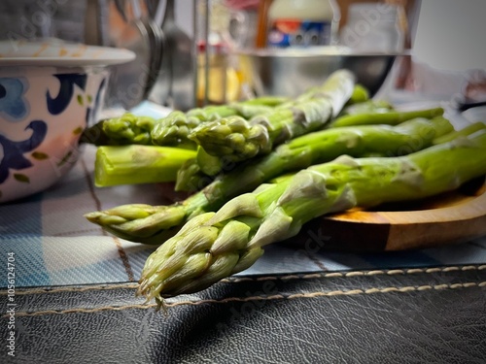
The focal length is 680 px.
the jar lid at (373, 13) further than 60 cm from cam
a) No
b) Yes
b
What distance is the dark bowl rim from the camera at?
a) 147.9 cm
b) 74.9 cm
b
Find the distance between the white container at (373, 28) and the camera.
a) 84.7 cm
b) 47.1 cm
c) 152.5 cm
a
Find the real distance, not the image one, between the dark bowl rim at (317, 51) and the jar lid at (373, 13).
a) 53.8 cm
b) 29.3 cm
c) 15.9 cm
c
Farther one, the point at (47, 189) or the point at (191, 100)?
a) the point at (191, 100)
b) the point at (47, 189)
a
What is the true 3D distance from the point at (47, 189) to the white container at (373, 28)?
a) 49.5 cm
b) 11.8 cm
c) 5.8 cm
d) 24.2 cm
a
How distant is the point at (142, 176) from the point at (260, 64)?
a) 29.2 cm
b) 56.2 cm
a
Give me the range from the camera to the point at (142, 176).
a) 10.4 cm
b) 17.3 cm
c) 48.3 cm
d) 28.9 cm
c
